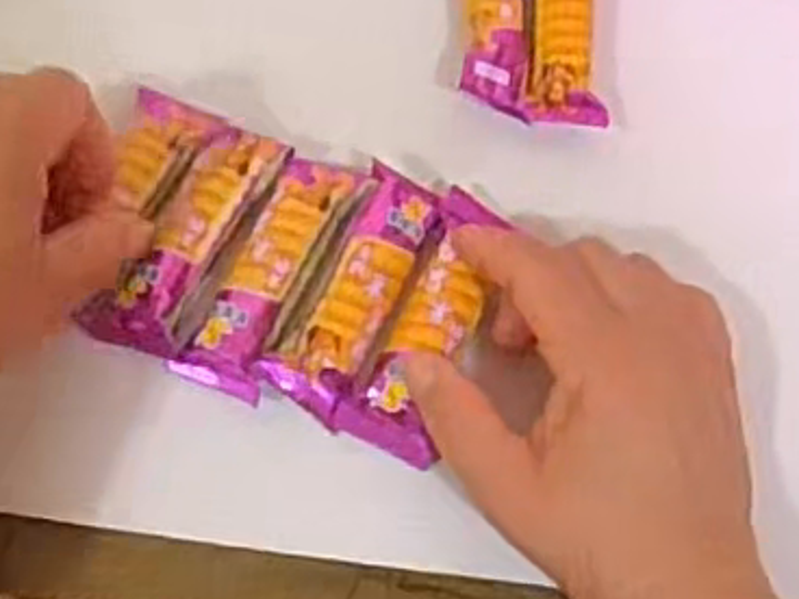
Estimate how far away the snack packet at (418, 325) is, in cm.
40.7
